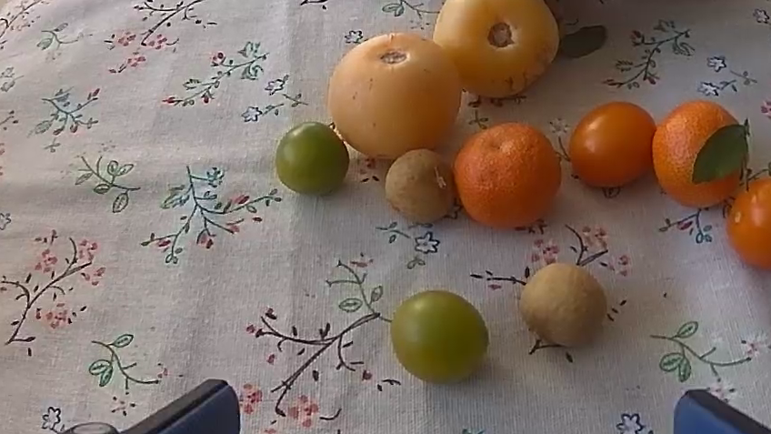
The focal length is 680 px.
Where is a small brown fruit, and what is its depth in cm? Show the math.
Position in the image: (419, 181)
Endpoints: (419, 149), (419, 222)
Size in the image = 222 - 149 = 73 px
Real size ≈ 2.6 cm
Distance = focal length * real size / size in the image = 680 * 2.6 / 73 = 24.2 cm
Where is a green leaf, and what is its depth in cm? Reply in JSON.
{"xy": [722, 156], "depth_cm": 22.0}
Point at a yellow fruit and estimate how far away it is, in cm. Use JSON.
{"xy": [495, 29], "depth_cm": 26.4}
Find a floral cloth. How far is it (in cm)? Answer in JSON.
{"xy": [95, 242], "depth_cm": 25.0}
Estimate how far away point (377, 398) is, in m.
0.213
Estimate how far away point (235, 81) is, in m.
0.299
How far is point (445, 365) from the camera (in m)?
0.203
